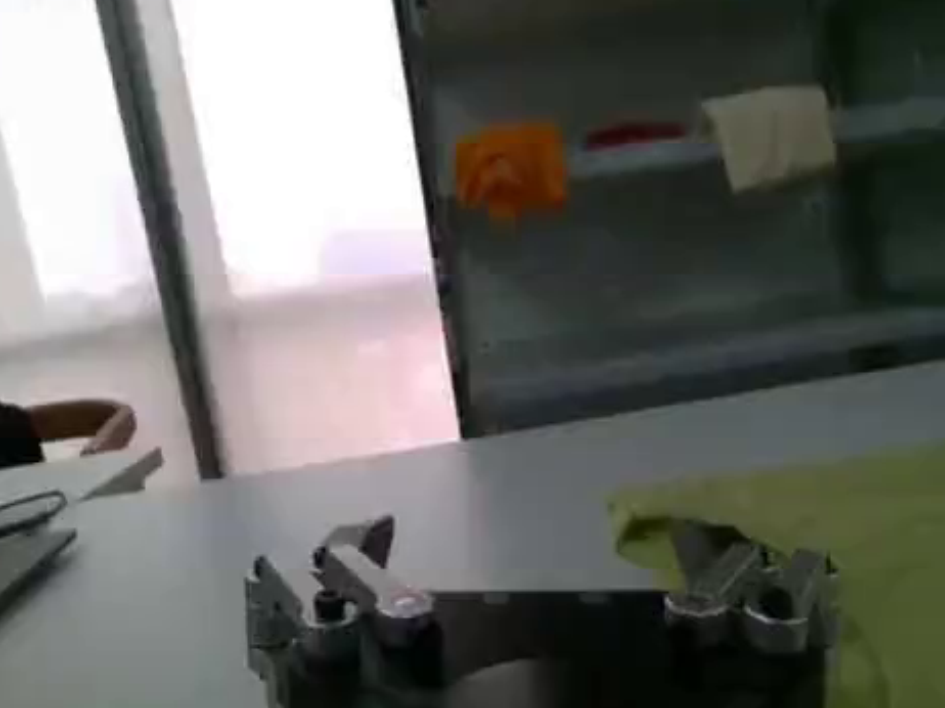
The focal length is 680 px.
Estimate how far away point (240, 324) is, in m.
1.714
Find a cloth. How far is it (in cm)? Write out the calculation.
Pixel: (772, 131)
Endpoints: (720, 146), (829, 124)
Apparent size = sqrt((829 - 720)**2 + (146 - 124)**2) = 111 px
Actual size ~ 19.0 cm
Depth = focal length * actual size / apparent size = 680 * 19.0 / 111 = 116.4 cm
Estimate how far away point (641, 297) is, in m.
1.514
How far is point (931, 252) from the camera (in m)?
1.486
